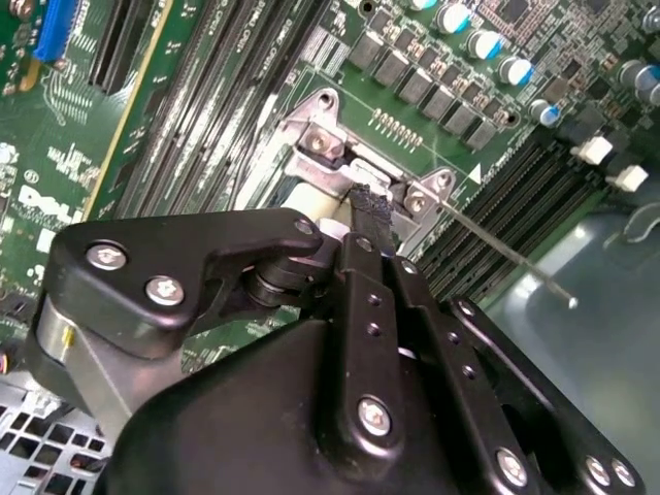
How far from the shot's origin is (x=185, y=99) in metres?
0.143

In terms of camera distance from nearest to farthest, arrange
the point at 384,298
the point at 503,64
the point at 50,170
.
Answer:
the point at 384,298 < the point at 503,64 < the point at 50,170

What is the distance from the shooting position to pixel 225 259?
0.090 meters

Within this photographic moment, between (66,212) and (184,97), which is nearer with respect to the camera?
(184,97)

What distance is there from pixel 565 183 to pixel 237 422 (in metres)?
0.156

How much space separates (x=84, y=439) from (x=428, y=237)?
0.243 metres

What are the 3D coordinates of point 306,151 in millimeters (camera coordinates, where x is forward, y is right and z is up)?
(150, -8, 35)

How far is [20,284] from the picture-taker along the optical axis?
188 millimetres

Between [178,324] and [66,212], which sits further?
[66,212]

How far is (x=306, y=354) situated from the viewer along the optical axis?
0.078 meters

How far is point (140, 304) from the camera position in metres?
0.065

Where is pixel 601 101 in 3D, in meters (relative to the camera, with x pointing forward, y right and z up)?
(0.147, 0.100, 0.052)

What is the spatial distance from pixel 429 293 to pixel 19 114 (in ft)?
0.516

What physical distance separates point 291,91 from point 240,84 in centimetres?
1.8

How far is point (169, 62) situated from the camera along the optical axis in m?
0.126

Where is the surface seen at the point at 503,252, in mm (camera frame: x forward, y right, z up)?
(179, 77, -3)

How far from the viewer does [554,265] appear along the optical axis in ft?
0.591

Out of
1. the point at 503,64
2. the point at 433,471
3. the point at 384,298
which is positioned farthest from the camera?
the point at 503,64

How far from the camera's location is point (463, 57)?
0.138 m

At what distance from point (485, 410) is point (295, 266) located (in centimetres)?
5.7

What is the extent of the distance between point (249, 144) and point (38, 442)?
0.225 meters

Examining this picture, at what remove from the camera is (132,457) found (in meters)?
0.049
